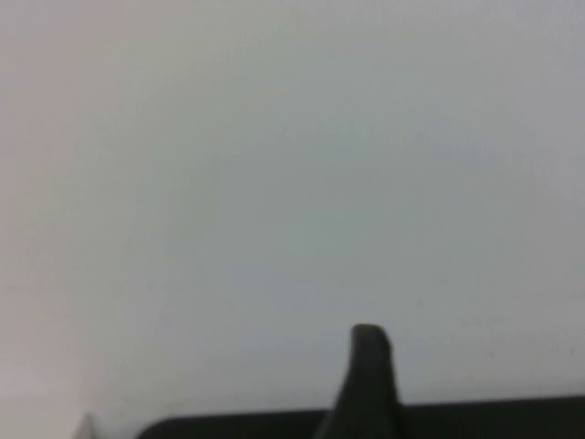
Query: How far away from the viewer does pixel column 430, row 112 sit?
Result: Approx. 40.9 centimetres.
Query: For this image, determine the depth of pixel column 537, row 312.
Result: Approx. 47.5 centimetres.
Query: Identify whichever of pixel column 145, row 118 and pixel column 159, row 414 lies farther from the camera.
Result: Pixel column 159, row 414.
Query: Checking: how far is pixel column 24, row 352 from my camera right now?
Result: Approx. 44.8 centimetres.
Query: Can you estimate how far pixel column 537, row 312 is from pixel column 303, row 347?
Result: Approx. 20.1 centimetres.
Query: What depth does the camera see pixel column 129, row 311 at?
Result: Approx. 44.0 centimetres.
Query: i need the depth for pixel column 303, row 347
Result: Approx. 47.2 centimetres.
